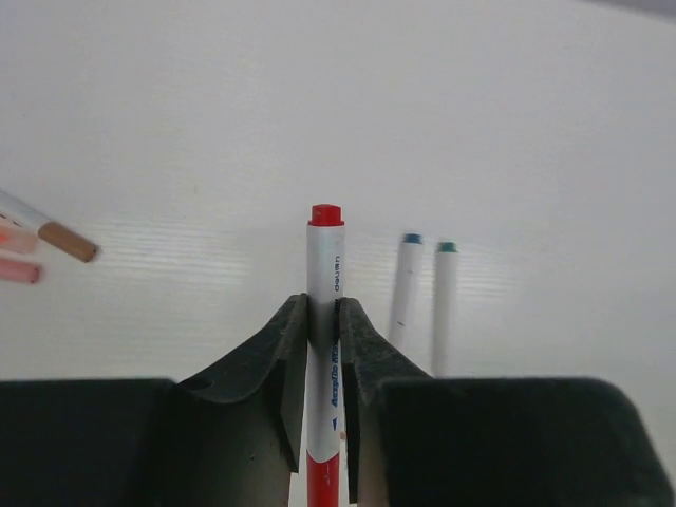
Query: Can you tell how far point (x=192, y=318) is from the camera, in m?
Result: 0.268 metres
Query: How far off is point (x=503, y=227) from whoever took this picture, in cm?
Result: 30.4 centimetres
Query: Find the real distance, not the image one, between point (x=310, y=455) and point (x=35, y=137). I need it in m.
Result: 0.249 metres
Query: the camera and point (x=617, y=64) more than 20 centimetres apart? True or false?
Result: true
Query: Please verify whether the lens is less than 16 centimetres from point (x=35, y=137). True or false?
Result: false
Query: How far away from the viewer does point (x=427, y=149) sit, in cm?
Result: 29.4 centimetres
